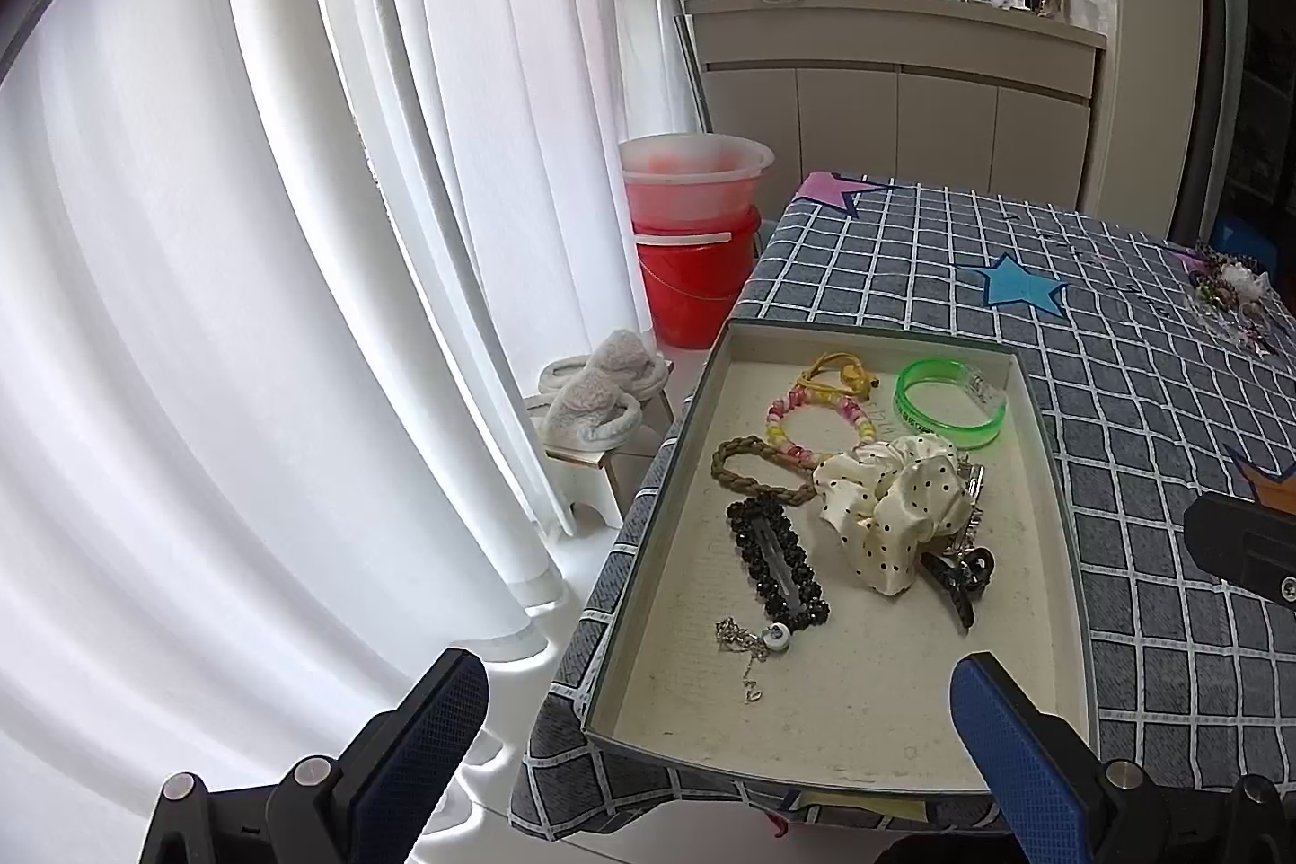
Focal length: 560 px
To drag the tray at [851, 713] across to the black beaded clip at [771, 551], does it go up or down in the image? Answer: Up
In the robot's view, is the black beaded clip wider than 0.046 meters? True or false? Answer: False
